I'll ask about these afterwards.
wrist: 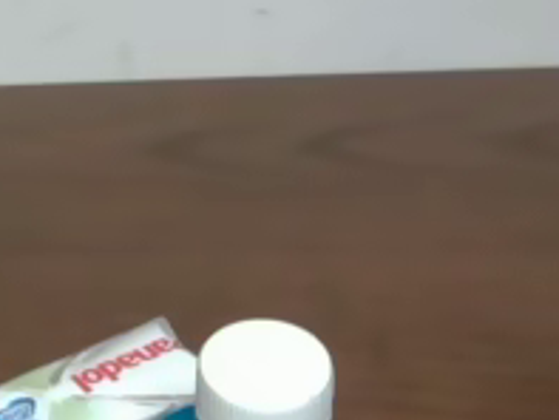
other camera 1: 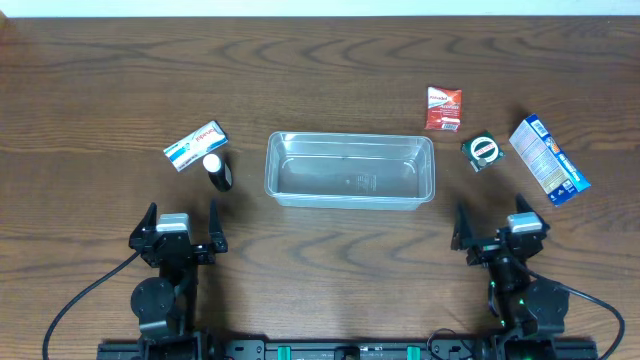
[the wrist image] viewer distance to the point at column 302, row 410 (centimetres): 19
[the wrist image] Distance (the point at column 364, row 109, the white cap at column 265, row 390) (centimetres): 41
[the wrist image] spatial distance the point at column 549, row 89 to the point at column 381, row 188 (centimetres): 17
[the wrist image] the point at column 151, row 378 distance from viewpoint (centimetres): 32
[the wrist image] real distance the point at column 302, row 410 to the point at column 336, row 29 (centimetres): 45
